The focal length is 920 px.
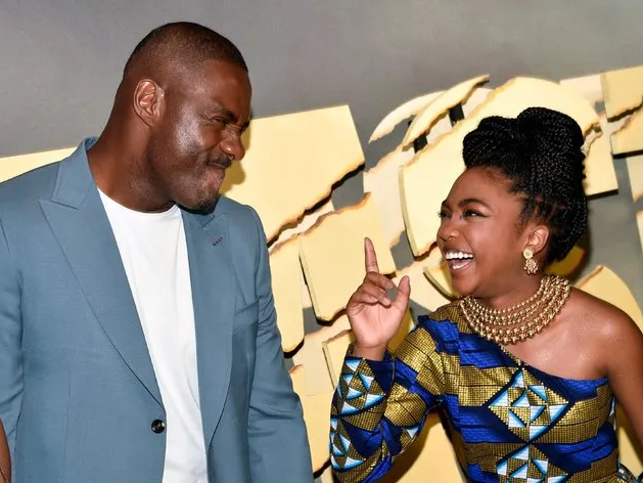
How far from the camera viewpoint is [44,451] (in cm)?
207

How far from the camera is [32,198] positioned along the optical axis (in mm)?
2130

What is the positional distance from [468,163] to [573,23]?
101 centimetres

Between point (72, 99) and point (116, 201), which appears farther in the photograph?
point (72, 99)

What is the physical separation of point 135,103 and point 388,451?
1169 millimetres

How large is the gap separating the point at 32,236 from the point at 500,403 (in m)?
1.35

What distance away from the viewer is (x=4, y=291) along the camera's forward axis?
2019mm

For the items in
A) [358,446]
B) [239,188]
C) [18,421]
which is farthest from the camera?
[239,188]

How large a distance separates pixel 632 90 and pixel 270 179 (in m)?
1.44

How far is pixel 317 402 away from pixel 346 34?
125 centimetres

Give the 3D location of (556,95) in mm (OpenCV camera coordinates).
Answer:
(854, -529, 3325)

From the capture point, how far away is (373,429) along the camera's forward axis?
248cm

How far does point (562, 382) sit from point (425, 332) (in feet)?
1.34

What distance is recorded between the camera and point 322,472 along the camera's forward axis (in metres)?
3.13

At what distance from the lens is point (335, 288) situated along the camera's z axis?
308 cm

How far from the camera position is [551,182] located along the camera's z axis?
8.42 ft

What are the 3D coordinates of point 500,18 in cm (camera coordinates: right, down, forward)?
(64, -80, 330)

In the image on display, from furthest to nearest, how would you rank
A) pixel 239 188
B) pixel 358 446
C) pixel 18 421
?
pixel 239 188
pixel 358 446
pixel 18 421

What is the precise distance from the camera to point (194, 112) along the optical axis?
7.27 feet

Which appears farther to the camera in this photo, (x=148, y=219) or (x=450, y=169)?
(x=450, y=169)

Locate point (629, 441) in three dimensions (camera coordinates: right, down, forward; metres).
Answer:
(1.14, 0.74, 3.38)

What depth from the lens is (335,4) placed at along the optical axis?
3.08 m

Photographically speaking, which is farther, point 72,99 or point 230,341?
point 72,99
